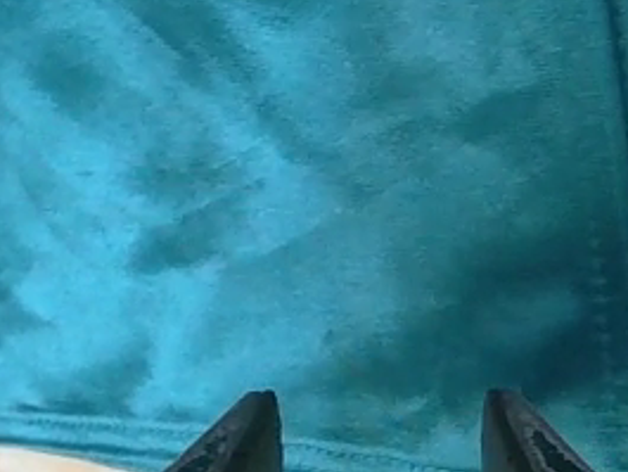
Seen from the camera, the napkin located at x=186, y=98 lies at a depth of 18 cm.
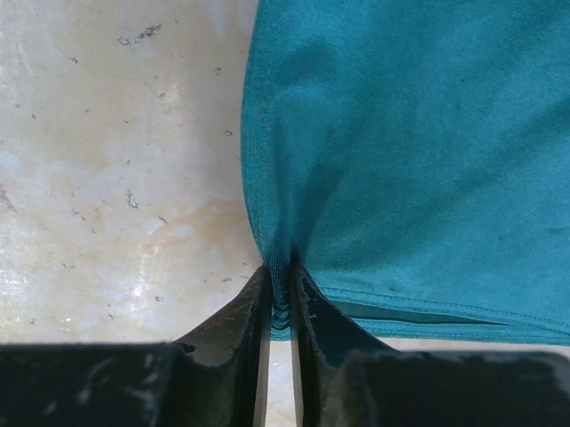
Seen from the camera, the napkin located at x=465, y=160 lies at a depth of 13 cm.
